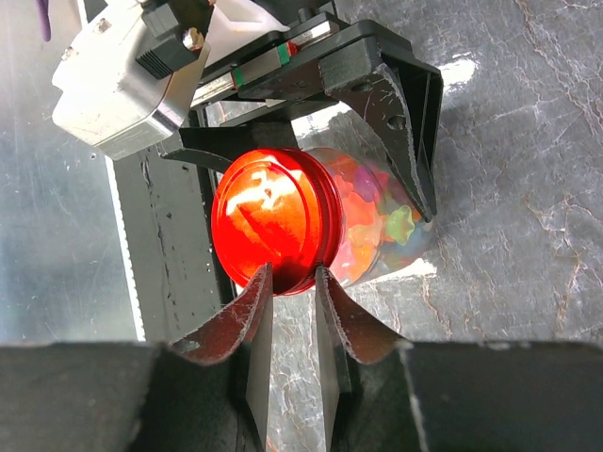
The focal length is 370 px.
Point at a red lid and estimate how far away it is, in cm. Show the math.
Pixel: (277, 214)
Endpoints: (277, 150), (277, 293)
Size in pixels = 293 - 150 = 143 px
Actual size ≈ 5.7 cm
Distance = focal length × actual size / size in pixels = 370 × 5.7 / 143 = 14.7 cm
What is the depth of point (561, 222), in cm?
21.5
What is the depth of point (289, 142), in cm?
24.2
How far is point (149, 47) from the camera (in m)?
0.097
